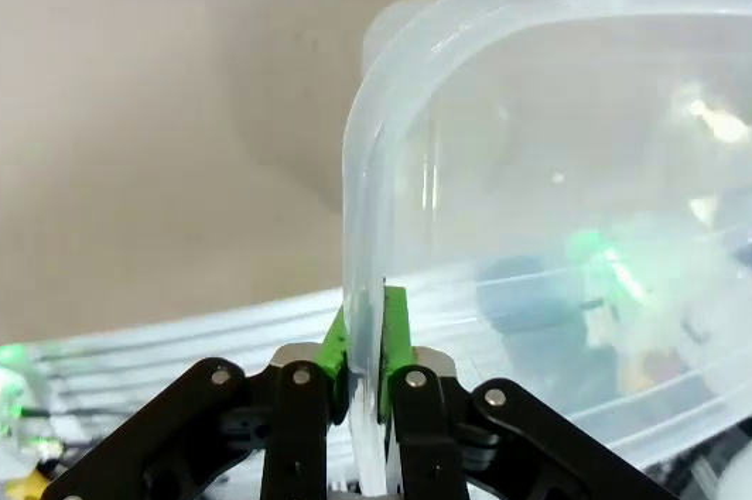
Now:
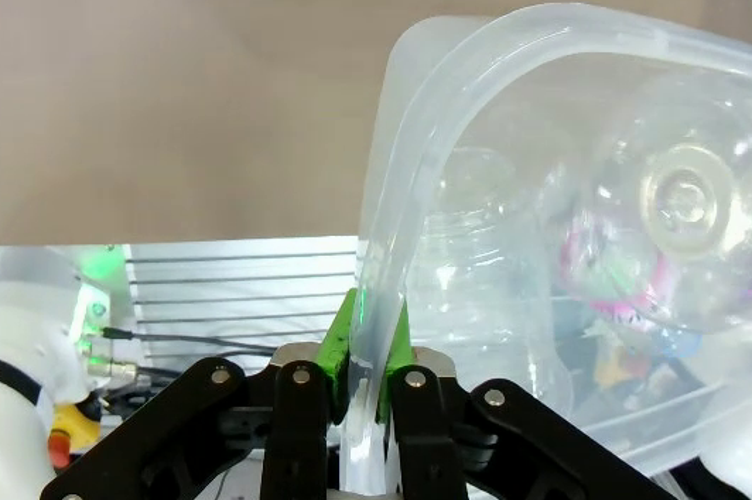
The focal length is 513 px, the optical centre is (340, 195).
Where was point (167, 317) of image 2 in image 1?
[85, 388]
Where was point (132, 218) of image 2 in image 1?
out of view
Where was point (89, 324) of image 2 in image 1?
[4, 408]
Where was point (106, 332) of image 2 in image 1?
[26, 412]
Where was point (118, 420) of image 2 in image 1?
hidden
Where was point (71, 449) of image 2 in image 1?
out of view
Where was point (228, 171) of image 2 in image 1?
out of view
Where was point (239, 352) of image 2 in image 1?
hidden
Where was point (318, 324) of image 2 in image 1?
hidden
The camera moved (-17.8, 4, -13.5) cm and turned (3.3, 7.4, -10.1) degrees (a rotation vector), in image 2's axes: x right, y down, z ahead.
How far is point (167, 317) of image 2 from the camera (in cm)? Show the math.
Match in image 1: (85, 388)
Lens distortion: too large to triangulate
Estimated depth ≈ 58.4 cm
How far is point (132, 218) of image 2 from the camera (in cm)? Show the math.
Match in image 1: out of view, so can't triangulate
Estimated depth ≈ 37.0 cm
